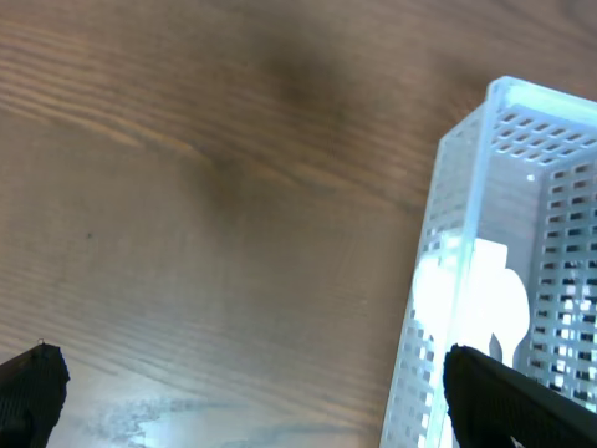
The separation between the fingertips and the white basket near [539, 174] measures 38.1 cm.
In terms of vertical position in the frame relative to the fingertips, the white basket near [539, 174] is further up.
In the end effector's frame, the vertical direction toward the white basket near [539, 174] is down.
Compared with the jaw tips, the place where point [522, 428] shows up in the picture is lower.
